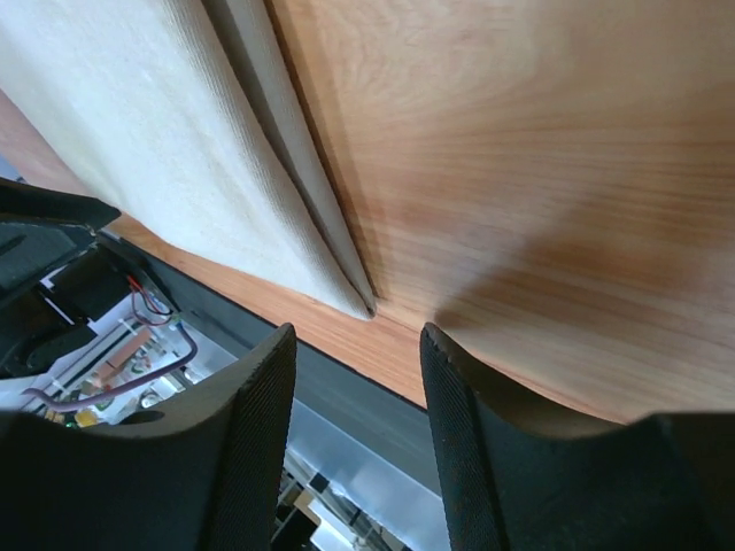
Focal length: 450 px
What's the depth to the surface at column 37, row 188, in centimeters?
=> 29.2
Looking at this photo, what's the depth of the surface at column 110, row 356, in centimeters?
=> 83.5
What depth does the camera see the surface at column 215, row 297 at, in centimeters?
=> 33.5
camera distance: the surface at column 648, row 254 less than the surface at column 338, row 88?
=> Yep.
Identify whichever of the surface at column 440, row 435 and the surface at column 78, row 198 lies farther from the camera.
=> surface at column 78, row 198
distance from the surface at column 440, row 435 to the surface at column 215, row 297, in centimeters?
=> 25.7
Distance, the surface at column 78, row 198 to the surface at column 648, row 254, in centimeters?
=> 33.1
